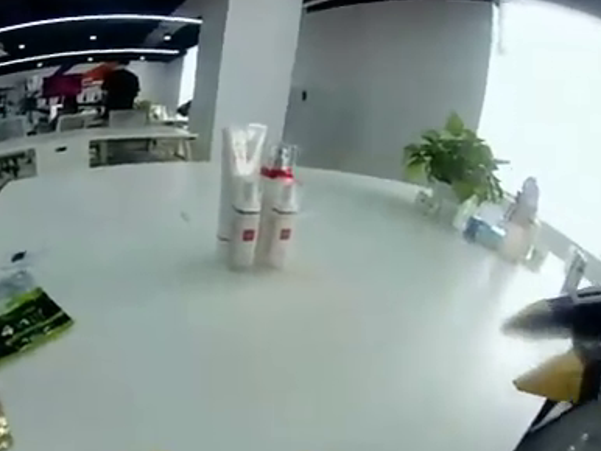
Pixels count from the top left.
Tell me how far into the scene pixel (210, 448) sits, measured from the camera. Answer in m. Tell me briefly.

Roughly 0.2 m.

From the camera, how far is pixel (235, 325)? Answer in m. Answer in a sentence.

The camera is 0.3 m from pixel (235, 325).

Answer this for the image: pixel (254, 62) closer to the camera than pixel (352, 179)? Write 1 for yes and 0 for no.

0

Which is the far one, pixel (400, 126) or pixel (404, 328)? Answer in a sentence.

The farther one is pixel (400, 126).

